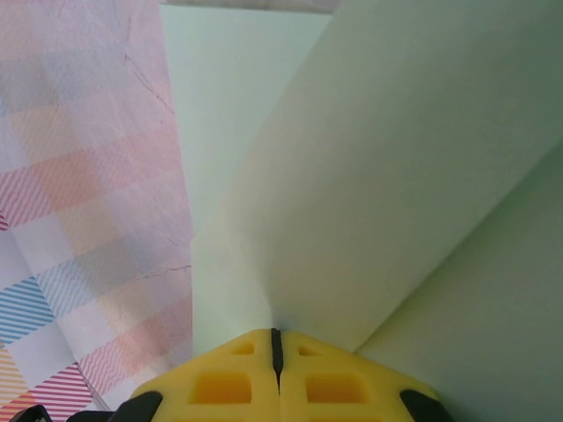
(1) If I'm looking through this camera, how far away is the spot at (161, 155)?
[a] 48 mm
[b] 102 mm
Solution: b
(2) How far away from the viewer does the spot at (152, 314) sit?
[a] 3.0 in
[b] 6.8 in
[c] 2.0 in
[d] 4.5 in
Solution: b
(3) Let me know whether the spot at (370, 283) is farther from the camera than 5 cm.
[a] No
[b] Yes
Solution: b
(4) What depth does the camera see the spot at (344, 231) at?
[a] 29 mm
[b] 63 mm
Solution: b
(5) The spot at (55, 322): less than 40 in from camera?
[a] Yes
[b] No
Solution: a
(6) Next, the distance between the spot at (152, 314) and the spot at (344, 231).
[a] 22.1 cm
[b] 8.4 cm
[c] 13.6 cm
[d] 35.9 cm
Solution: c
